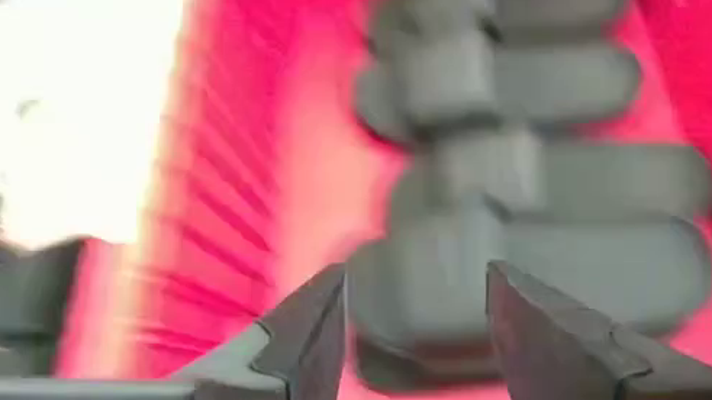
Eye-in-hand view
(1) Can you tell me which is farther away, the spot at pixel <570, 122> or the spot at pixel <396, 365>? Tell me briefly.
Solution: The spot at pixel <570, 122> is more distant.
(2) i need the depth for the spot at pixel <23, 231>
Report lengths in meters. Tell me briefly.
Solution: I'd estimate 0.528 metres.
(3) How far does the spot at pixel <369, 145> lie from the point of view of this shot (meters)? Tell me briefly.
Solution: Roughly 0.483 metres.
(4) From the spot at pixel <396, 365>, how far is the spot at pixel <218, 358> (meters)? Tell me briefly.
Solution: It's about 0.322 metres.
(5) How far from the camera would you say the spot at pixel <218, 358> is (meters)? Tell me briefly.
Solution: I'd estimate 0.063 metres.
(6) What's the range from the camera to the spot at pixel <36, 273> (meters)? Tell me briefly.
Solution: Around 0.436 metres.
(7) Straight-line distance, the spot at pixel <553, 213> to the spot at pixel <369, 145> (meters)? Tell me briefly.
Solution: I'd say 0.190 metres.
